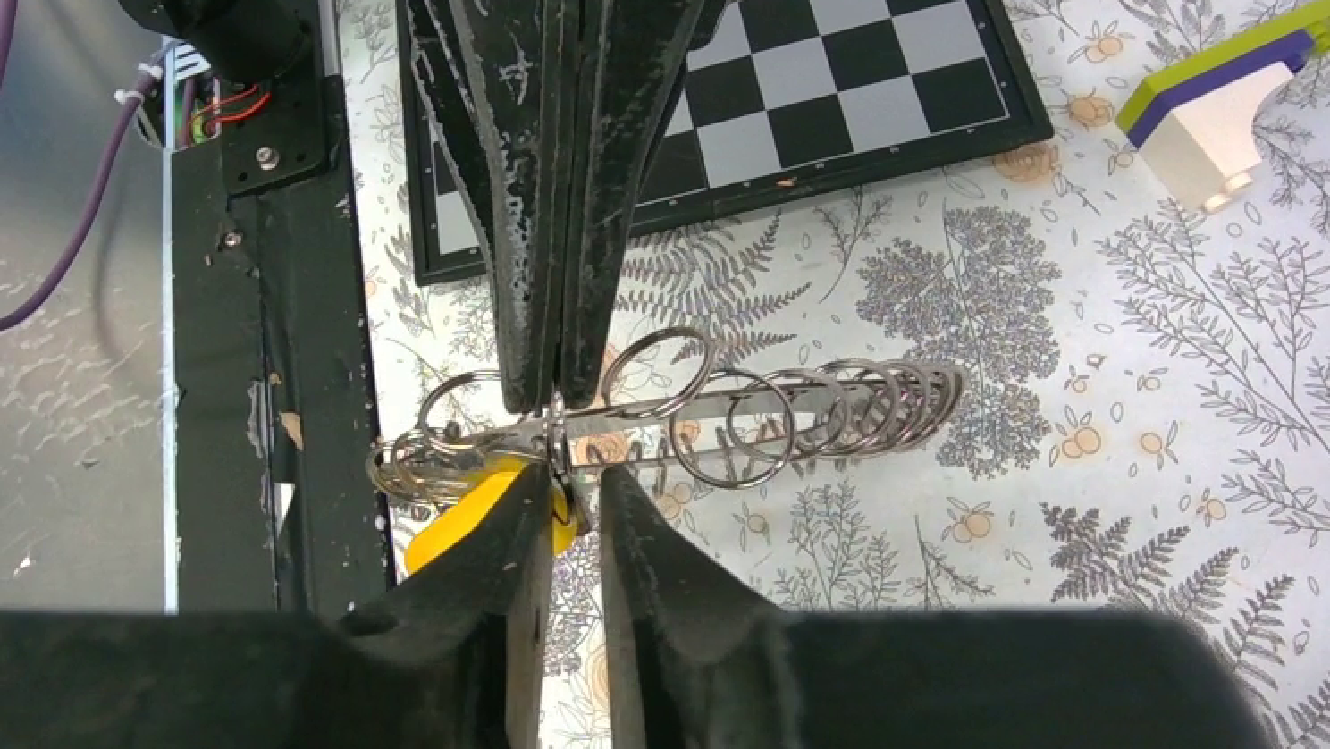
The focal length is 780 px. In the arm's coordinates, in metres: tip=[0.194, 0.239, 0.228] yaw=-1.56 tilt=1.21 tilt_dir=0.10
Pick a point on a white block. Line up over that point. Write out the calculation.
White block: at (1200, 154)
Spot straight below the gripper: (691, 574)
Error right in the image ≈ 0.228 m
Error up in the image ≈ 0.169 m
Image right, in the arm's axes = (cos(yaw), sin(yaw)) = (cos(-1.56), sin(-1.56)) = (0.011, -1.000)
Image up, in the arm's axes = (-sin(yaw), cos(yaw)) = (1.000, 0.011)
Move = error right × image right + error up × image up = 0.228 × (0.011, -1.000) + 0.169 × (1.000, 0.011) = (0.172, -0.226) m
Target = tip + move = (0.194, 0.239) + (0.172, -0.226) = (0.366, 0.013) m
Distance to move = √(0.172² + (-0.226)²) = 0.284 m
Already lined up (within 0.02 m)? 0.284 ≥ 0.02, so no
